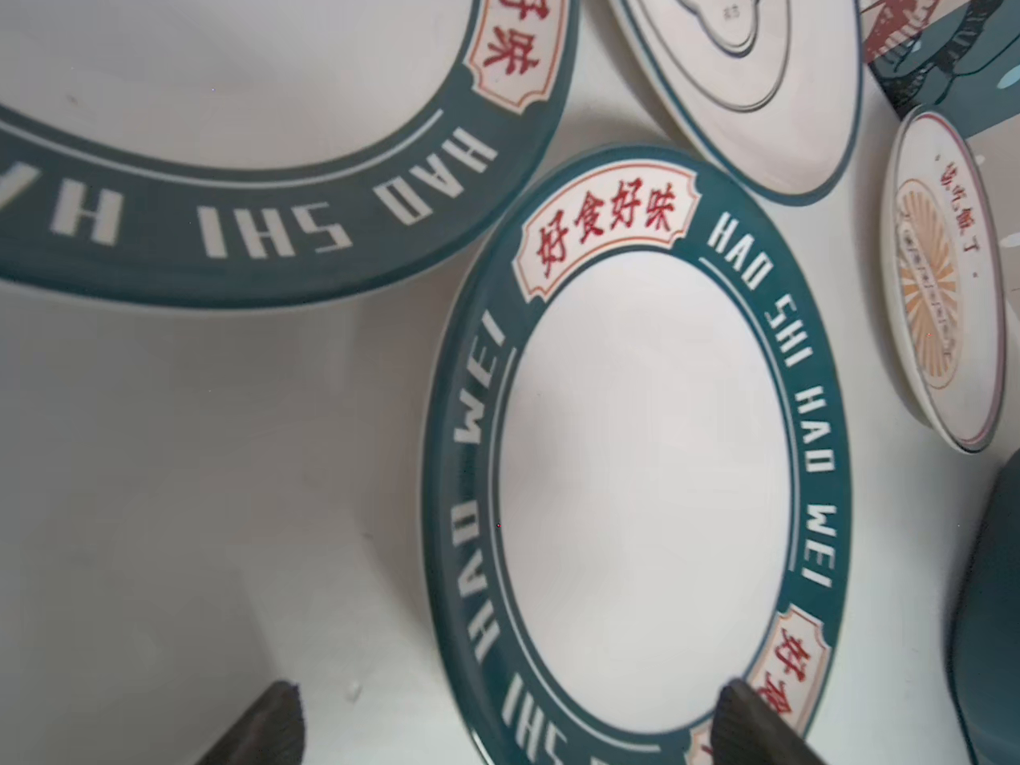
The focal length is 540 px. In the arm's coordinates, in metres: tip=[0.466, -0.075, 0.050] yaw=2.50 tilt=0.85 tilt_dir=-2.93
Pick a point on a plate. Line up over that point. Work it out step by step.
Plate: at (638, 444)
Spot straight below the gripper: (459, 688)
Gap right in the picture ≈ 0.069 m
Gap up in the picture ≈ 0.046 m
Picture right, in the arm's axes = (cos(yaw), sin(yaw)) = (cos(2.50), sin(2.50)) = (-0.801, 0.598)
Picture up, in the arm's axes = (-sin(yaw), cos(yaw)) = (-0.598, -0.801)
Move = gap right × picture right + gap up × picture up = 0.069 × (-0.801, 0.598) + 0.046 × (-0.598, -0.801) = (-0.083, 0.004) m
Goal = tip + move = (0.466, -0.075) + (-0.083, 0.004) = (0.383, -0.071) m
Distance to move = √((-0.083)² + 0.004²) = 0.083 m
Lined up before the move (within 0.02 m)? 0.083 ≥ 0.02, so no
